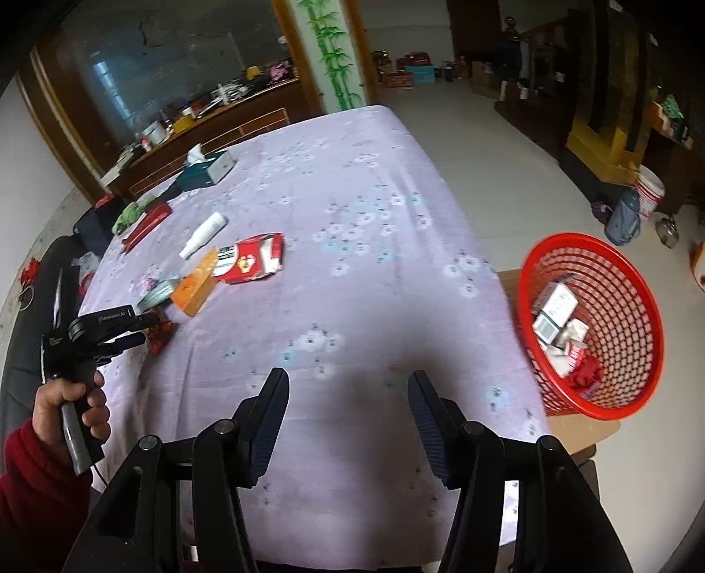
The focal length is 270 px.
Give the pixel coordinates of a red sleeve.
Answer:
(33, 478)

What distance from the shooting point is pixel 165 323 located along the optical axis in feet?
1.033

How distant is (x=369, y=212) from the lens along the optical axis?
1.150 feet

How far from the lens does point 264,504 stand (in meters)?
0.182

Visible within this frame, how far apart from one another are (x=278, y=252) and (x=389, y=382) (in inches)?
8.29

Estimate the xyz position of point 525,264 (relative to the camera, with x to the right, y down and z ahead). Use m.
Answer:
(0.174, -0.039, 0.222)

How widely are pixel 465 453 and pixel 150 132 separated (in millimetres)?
1525

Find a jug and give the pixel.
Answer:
[621,220]

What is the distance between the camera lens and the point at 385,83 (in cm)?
295.3

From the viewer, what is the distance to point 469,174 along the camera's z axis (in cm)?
152.1

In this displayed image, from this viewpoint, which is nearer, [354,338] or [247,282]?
[354,338]

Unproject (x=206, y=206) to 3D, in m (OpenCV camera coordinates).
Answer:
(-0.299, -0.206, 0.493)

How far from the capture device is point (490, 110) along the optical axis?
2.089 metres

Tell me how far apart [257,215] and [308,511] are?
419mm

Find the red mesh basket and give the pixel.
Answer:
(617, 282)

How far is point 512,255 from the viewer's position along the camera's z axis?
113.1 centimetres

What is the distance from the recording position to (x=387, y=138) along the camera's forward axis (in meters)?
0.465

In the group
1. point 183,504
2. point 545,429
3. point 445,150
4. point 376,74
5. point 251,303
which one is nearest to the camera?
point 545,429

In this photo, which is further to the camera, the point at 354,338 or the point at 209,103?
the point at 209,103

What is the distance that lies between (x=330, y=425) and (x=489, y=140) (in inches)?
95.80
